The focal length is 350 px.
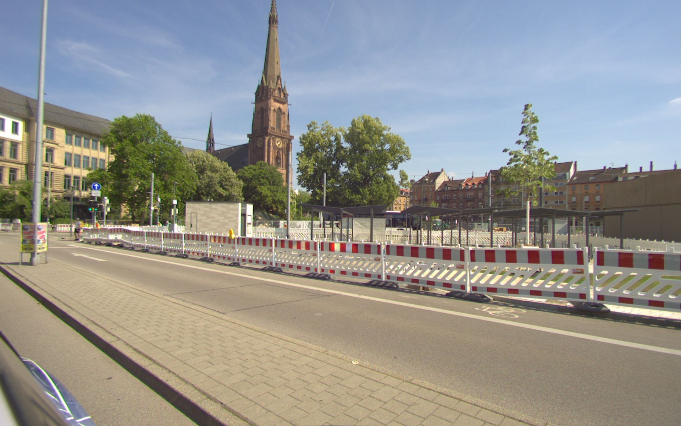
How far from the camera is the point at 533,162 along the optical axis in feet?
40.7

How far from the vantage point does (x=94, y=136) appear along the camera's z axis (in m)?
74.5

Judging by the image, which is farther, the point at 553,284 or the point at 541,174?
the point at 541,174

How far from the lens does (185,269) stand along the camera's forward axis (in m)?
11.8

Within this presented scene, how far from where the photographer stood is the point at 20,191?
57.0 meters

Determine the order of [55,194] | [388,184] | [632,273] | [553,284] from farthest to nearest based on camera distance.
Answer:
[55,194], [388,184], [632,273], [553,284]

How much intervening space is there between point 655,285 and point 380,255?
383 inches

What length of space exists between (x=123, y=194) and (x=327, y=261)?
5758cm

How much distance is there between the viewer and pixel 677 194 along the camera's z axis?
19008 millimetres

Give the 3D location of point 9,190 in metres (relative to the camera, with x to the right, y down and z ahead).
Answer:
(-56.47, -3.52, 61.32)

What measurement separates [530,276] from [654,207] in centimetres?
1491

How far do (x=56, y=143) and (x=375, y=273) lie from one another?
79462mm

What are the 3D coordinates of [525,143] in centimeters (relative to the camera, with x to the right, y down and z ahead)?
(687, -238, 1276)

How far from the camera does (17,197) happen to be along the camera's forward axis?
2214 inches

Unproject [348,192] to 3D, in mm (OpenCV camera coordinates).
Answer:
(2284, -3255, 60523)

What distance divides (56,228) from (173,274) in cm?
5139

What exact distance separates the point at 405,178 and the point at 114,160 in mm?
53942

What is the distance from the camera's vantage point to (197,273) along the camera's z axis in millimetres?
10605

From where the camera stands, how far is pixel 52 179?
6692 cm

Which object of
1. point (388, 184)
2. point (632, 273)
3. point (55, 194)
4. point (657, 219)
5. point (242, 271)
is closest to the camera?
point (242, 271)

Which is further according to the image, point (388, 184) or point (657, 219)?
point (388, 184)

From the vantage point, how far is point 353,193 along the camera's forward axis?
210 feet

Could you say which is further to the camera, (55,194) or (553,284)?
(55,194)
